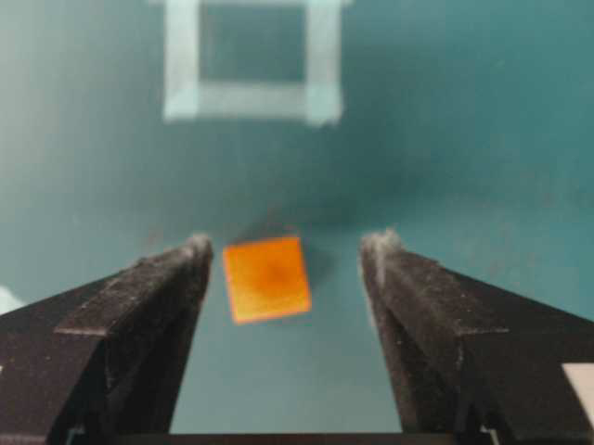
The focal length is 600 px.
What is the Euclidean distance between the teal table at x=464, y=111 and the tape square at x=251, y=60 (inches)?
Roughly 3.4 inches.
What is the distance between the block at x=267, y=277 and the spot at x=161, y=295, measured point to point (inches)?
Roughly 3.6 inches.
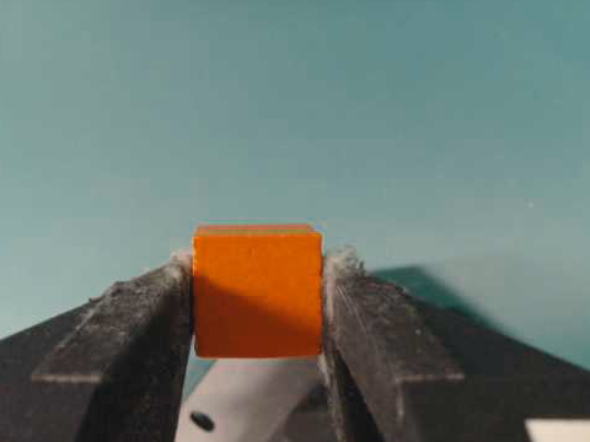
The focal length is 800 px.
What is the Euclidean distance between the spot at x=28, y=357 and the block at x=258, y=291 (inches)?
Roughly 2.1 inches.
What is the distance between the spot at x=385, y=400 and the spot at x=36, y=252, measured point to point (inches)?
Roughly 11.6 inches.
